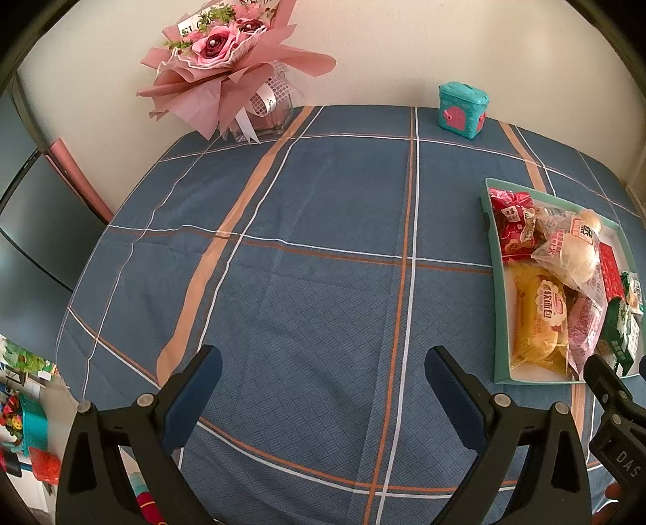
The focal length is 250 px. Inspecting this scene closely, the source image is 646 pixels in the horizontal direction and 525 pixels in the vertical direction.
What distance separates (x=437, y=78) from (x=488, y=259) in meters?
0.398

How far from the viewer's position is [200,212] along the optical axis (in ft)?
1.102

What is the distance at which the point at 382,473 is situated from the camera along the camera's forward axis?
0.145 metres

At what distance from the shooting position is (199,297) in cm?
25.8

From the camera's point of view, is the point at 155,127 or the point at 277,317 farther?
the point at 155,127

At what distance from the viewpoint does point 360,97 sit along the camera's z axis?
0.422 meters

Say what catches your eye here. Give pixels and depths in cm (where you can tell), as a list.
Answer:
- small teal toy box (462,109): 28.5 cm
- tray (501,307): 17.6 cm
- glass vase (276,117)

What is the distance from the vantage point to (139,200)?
1.395 feet

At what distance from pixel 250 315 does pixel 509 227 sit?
0.919ft

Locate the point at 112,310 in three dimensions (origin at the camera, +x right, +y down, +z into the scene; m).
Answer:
(-0.326, 0.050, 0.280)

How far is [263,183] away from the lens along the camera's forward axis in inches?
13.31

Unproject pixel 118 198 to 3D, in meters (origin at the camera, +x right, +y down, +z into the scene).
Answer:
(-1.058, -0.416, 0.919)

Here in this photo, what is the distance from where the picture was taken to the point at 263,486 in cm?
15.1

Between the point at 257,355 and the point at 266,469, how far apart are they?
0.105m

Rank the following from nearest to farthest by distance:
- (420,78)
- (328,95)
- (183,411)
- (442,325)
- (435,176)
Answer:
(183,411) → (442,325) → (435,176) → (420,78) → (328,95)

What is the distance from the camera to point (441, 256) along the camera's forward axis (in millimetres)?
230

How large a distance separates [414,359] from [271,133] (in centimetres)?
45.6

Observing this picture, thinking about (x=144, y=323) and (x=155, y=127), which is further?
(x=155, y=127)
